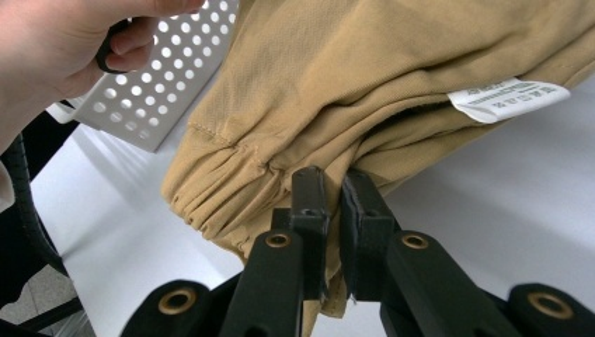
Input: What's the camera depth reading for the point at [470, 229]?
Output: 16.3 cm
Input: What's the camera depth reading for the point at [149, 289]?
Output: 24.5 cm
Input: What's the camera depth reading for the point at [111, 316]?
Output: 25.0 cm
Input: What's the camera depth reading for the point at [496, 135]?
Output: 17.7 cm
Input: What's the camera depth reading for the point at [150, 252]?
Output: 26.1 cm
